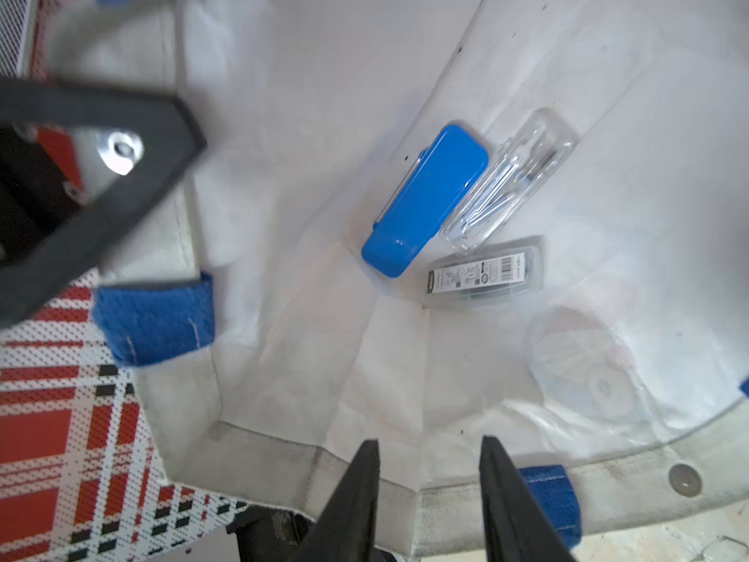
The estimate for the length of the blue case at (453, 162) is 140 mm.
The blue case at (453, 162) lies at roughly 265 mm from the camera.
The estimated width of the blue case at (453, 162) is 47 mm.
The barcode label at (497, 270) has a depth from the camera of 283 mm.
